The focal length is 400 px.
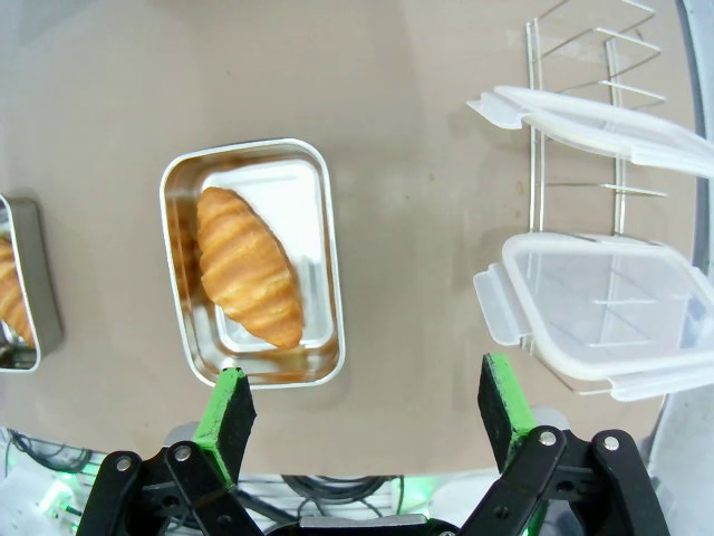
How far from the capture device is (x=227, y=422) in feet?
0.35

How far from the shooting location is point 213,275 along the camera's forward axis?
295 millimetres

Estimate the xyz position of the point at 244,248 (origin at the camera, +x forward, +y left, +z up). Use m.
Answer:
(0.295, 0.084, 0.021)

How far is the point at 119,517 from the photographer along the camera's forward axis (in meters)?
0.07

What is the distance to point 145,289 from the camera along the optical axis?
0.34 m

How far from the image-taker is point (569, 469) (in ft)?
0.26

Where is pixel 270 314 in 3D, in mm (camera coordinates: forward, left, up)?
(309, 67, -30)

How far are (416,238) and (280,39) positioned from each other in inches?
8.09

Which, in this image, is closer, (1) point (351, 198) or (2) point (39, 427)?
(1) point (351, 198)

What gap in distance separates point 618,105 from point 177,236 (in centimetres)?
40.6

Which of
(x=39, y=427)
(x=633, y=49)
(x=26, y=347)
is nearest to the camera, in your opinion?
(x=633, y=49)

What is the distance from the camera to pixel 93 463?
1.833 ft

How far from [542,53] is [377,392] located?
34.5 cm

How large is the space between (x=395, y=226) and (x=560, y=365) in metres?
0.18

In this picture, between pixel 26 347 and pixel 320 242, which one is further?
pixel 26 347

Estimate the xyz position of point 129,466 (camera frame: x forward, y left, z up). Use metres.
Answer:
(0.080, 0.055, -0.046)

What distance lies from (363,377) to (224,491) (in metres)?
0.29

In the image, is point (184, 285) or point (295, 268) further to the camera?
point (295, 268)

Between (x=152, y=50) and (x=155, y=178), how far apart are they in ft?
0.40

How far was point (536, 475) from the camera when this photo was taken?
0.244ft

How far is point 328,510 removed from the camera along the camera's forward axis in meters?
0.57

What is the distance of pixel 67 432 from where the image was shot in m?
0.39

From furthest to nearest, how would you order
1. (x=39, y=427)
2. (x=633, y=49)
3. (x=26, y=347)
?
(x=39, y=427) > (x=26, y=347) > (x=633, y=49)
